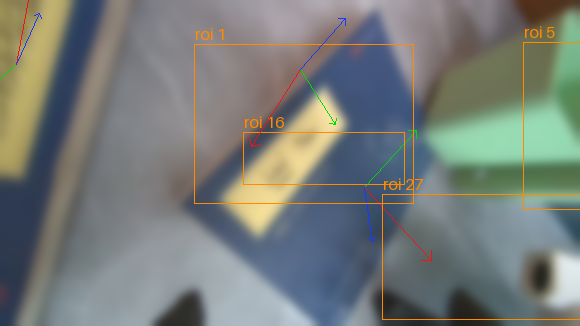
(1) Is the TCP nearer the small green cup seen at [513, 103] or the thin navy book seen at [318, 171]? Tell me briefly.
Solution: closer: the thin navy book
